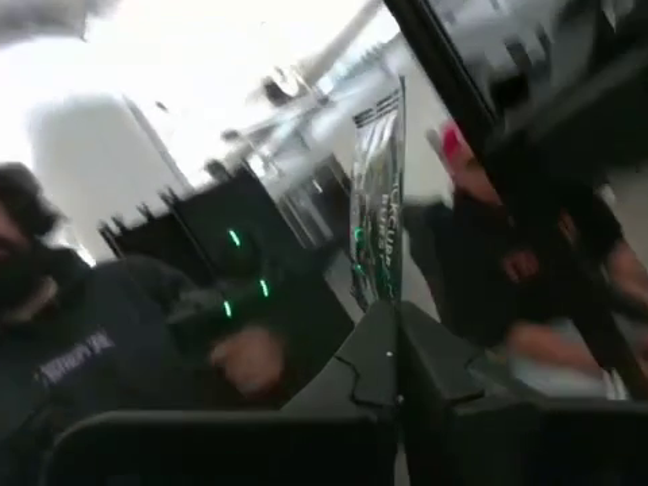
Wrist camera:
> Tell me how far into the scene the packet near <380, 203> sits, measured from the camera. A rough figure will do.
It's 5 inches away.
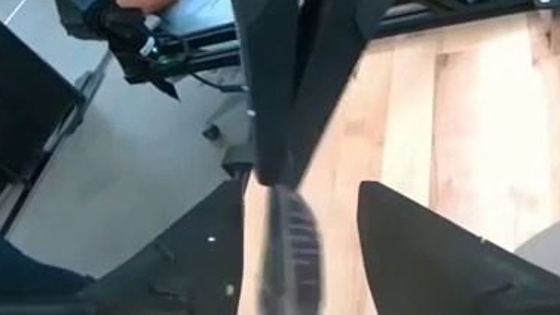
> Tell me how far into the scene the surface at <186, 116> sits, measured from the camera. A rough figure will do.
It's 81 inches away.
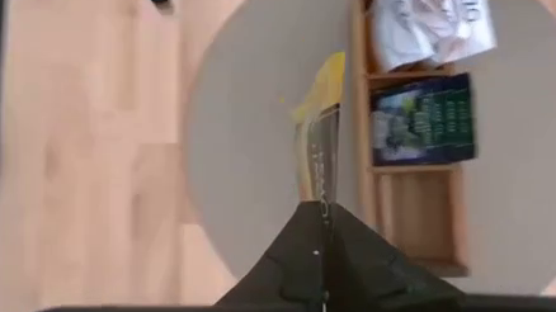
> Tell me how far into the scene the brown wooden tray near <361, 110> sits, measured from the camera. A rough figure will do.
It's 13 inches away.
